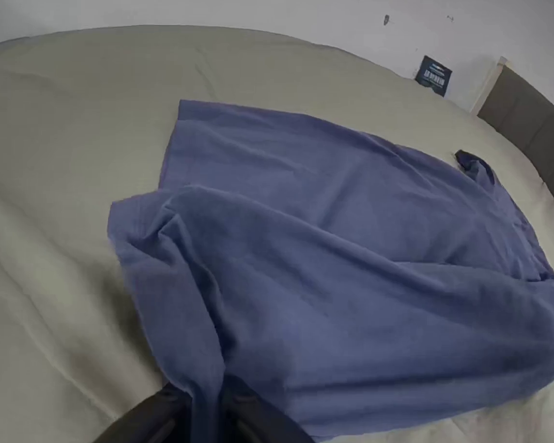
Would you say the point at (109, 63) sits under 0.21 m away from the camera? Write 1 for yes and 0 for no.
0

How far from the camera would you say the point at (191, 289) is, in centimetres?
About 13.1 cm.

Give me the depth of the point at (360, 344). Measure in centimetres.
About 15.4 cm.

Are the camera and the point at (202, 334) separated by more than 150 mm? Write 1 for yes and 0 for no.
0

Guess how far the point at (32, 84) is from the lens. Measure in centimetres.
About 28.4 cm.

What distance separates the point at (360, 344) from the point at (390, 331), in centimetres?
About 2.8 cm.

